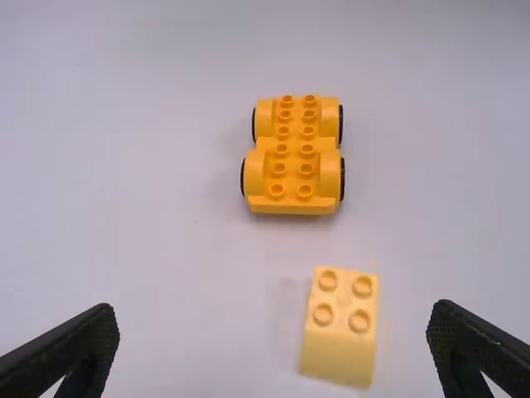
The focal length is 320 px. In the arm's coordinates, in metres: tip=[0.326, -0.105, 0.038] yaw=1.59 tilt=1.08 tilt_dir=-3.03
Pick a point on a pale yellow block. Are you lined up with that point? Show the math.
Pale yellow block: pixel (340, 332)
Going straight down, the gripper lands at: (297, 358)
Error right in the picture: about 0.020 m
Error up in the picture: about 0.007 m
Picture right, in the arm's axes = (cos(yaw), sin(yaw)) = (cos(1.59), sin(1.59)) = (-0.019, 1.000)
Picture up, in the arm's axes = (-sin(yaw), cos(yaw)) = (-1.000, -0.019)
Move = error right * picture right + error up * picture up = 0.020 * (-0.019, 1.000) + 0.007 * (-1.000, -0.019) = (-0.007, 0.020) m
Target = tip + move = (0.326, -0.105) + (-0.007, 0.020) = (0.319, -0.085) m
Distance to move = sqrt((-0.007)^2 + 0.020^2) = 0.021 m
Lined up (within 0.02 m)? 0.021 >= 0.02, so no
